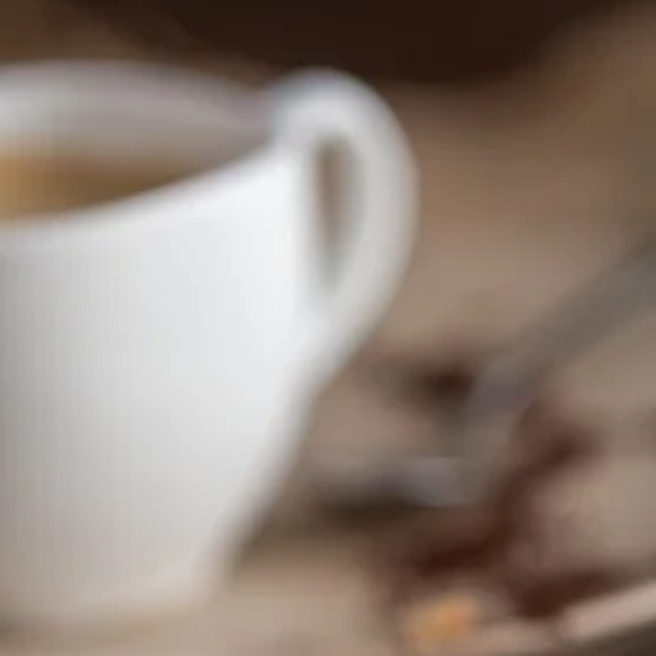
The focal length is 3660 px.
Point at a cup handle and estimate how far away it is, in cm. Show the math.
Position in the image: (353, 201)
Edges: (342, 75), (358, 344)
Span in pixels = √((358 - 342)² + (344 - 75)²) = 269 px
Actual span ≈ 3.8 cm
Distance = focal length × actual span / span in pixels = 3660 × 3.8 / 269 = 51.7 cm
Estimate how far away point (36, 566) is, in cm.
48.7
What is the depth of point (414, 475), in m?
0.520
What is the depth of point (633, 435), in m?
0.529
